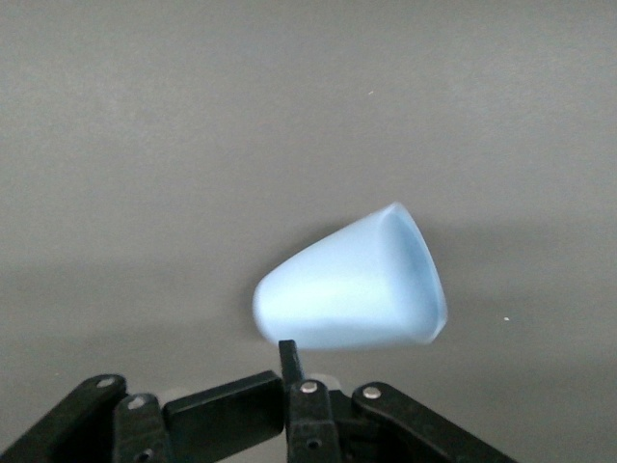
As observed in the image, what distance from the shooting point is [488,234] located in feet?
0.944

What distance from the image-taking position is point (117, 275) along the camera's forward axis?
28.1 centimetres

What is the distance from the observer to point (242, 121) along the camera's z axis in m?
0.266

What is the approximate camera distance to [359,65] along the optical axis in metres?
0.263

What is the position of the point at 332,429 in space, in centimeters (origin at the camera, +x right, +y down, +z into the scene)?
(0.5, 4.7, 9.1)

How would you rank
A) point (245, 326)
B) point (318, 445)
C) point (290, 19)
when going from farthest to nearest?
point (245, 326) → point (290, 19) → point (318, 445)

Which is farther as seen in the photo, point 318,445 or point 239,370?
point 239,370

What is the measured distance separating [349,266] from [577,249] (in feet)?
0.637

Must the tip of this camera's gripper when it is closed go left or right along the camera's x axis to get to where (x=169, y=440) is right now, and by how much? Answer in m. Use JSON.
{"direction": "left", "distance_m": 0.025}

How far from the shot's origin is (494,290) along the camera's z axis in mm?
295

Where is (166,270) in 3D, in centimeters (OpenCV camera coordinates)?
(-11.0, 2.6, 28.2)

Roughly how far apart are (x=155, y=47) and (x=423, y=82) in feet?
0.620

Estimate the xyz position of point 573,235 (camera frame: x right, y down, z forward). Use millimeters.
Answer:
(205, 0, 290)

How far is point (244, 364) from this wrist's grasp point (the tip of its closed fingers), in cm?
14.5

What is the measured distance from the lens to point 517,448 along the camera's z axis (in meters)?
0.321

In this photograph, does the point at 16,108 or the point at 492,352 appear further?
the point at 492,352

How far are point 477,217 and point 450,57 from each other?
0.118m

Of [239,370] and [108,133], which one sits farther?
[239,370]

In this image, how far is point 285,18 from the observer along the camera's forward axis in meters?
0.255

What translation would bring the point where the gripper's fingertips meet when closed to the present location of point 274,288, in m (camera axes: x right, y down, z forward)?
(-0.016, -0.024, 0.105)

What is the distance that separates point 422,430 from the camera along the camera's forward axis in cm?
9.6

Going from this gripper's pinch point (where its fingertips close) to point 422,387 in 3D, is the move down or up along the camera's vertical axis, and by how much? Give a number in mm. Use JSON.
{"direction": "down", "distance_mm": 63}

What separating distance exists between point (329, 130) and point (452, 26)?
0.113m

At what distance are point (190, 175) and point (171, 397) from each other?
0.588ft

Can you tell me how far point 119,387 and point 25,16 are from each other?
0.272 metres

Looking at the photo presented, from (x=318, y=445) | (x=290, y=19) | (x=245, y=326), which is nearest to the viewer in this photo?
(x=318, y=445)

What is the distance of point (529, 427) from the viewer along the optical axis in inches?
12.52
